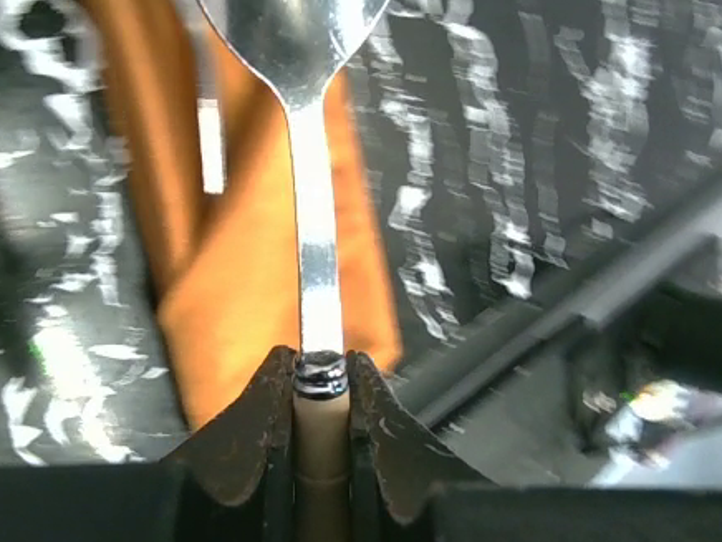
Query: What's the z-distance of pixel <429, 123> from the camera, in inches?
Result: It's about 11.5 in away.
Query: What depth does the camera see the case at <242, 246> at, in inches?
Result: That's 8.5 in.
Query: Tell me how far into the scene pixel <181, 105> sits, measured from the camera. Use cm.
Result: I'd estimate 20.0 cm.
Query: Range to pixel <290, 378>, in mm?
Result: Roughly 122 mm.
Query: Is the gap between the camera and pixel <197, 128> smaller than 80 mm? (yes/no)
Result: no
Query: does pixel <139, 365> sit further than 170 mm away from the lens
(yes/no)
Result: yes
